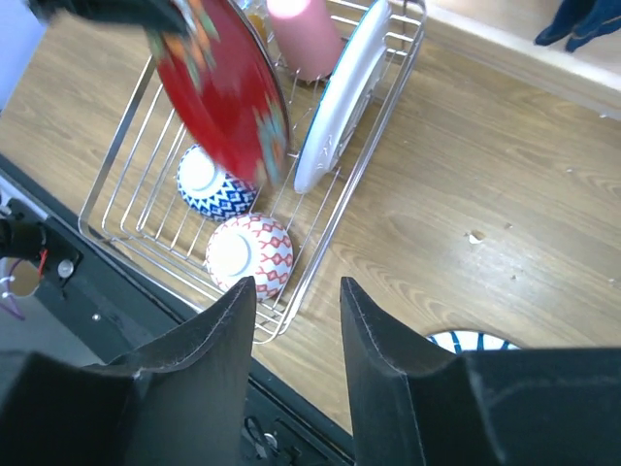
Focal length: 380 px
Using camera axes x right, y forward, z up, what displacement in cm would take the gripper's fingertips to the pink cup?
-0.7, 27.1, 24.3
